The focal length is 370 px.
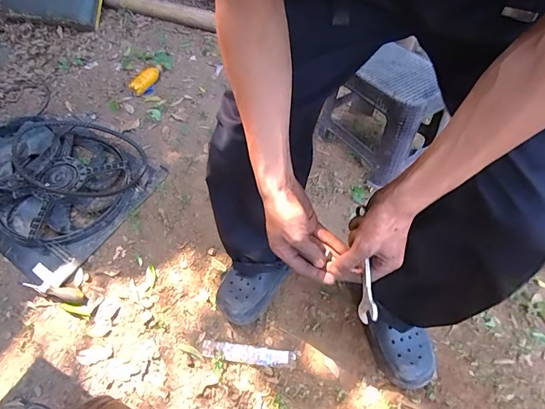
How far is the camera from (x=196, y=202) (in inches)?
43.82

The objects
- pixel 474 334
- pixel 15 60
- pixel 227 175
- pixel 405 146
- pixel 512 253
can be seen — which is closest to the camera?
pixel 512 253

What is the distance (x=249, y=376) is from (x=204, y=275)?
0.259 meters

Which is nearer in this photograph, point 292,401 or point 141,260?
point 292,401

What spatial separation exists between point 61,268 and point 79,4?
124.3cm

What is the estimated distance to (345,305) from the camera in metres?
0.959

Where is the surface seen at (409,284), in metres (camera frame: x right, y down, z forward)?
(0.231, 0.133, 0.700)

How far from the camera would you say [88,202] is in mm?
1052

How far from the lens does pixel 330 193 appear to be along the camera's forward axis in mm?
1163

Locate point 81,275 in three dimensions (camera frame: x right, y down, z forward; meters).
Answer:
(-0.502, 0.183, 0.946)

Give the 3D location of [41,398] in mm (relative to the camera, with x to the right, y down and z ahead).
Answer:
(-490, 409, 779)

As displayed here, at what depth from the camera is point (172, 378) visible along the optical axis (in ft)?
2.752

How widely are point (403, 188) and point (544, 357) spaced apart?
2.365 ft

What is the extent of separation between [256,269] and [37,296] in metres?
0.556

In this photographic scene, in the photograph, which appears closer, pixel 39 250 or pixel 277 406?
pixel 277 406

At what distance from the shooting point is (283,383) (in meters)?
0.841

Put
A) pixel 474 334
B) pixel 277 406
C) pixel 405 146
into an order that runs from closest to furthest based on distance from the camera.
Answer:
pixel 277 406, pixel 474 334, pixel 405 146

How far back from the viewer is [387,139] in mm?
1036

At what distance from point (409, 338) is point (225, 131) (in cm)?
60.3

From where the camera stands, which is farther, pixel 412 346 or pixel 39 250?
pixel 39 250

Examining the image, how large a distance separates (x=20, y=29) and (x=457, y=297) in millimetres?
1969

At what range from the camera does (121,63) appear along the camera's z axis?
1479mm

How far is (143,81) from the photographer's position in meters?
1.352
